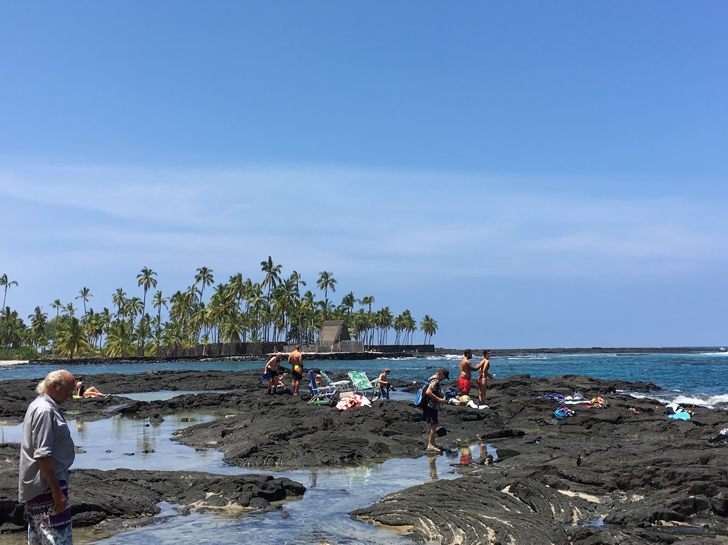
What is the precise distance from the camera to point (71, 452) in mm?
5980

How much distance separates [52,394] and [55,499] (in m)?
0.90

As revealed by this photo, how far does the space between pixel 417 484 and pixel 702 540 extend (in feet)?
16.0

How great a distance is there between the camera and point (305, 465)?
14.1m

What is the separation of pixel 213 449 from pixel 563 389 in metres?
22.9

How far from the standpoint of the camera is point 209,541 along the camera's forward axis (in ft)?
28.2

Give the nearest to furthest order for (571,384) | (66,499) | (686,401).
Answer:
(66,499) < (686,401) < (571,384)

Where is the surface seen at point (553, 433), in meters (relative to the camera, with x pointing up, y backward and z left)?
(-4.58, -18.63, -5.37)

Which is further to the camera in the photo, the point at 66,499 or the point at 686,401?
the point at 686,401

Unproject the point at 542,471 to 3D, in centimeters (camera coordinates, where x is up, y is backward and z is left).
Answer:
(-357, -1177, -319)

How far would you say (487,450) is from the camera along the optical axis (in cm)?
1580

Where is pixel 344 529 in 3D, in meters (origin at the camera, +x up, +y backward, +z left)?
(-3.57, -9.14, 0.27)

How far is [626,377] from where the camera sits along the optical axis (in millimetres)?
54116

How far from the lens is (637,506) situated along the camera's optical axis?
31.9 feet

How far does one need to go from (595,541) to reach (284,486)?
5.30 meters

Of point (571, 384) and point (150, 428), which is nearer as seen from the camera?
point (150, 428)

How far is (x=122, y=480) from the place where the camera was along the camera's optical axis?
11379 millimetres

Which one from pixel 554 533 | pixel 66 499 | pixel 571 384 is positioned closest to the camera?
pixel 66 499

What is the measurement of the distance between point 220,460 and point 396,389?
1012 inches

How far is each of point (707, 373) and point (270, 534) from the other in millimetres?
62088

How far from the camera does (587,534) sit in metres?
8.37

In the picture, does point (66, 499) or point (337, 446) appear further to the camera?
point (337, 446)

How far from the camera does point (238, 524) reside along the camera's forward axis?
31.1ft
